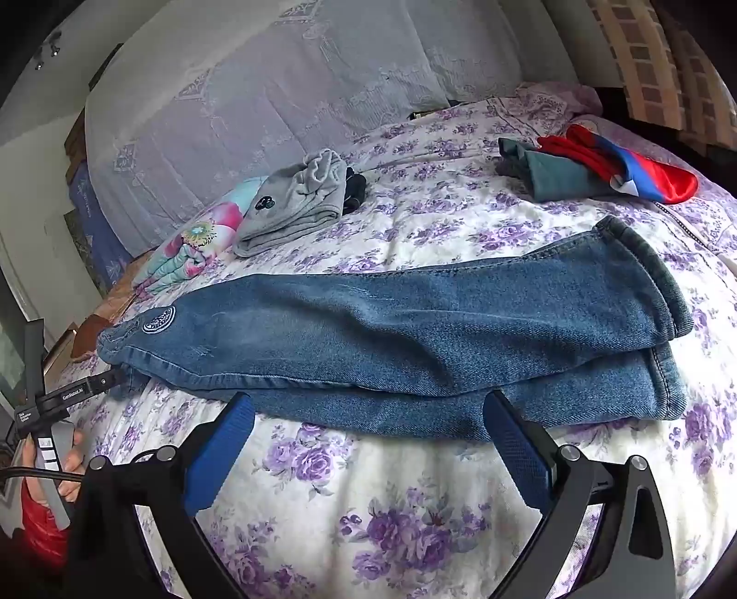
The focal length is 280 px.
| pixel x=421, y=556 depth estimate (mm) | 84 |
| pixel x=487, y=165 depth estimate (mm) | 441 |
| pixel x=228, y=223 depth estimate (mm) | 615 |
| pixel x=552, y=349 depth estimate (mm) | 111 |
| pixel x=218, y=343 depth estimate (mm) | 252 |
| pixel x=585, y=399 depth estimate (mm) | 95 |
